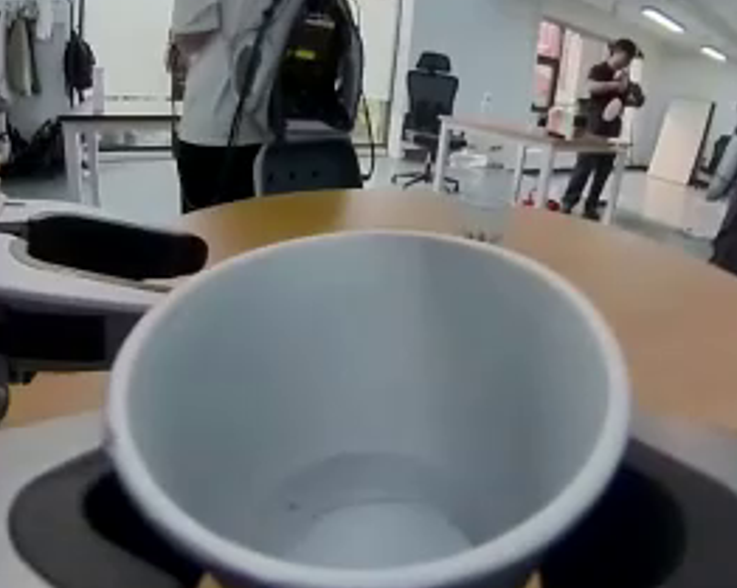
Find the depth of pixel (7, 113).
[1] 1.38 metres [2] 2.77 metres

2

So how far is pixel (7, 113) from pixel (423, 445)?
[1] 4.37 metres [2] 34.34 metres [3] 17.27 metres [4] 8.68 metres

1

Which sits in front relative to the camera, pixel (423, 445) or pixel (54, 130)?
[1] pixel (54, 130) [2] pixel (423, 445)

2

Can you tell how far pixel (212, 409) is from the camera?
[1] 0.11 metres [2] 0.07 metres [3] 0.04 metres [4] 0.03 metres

1

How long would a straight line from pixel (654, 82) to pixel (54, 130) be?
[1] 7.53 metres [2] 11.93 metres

1

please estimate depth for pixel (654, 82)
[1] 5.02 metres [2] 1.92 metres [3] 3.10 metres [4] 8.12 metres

1

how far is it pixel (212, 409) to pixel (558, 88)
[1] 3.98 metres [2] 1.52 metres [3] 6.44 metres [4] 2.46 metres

3

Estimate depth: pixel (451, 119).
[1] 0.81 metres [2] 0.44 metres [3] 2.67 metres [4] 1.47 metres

3

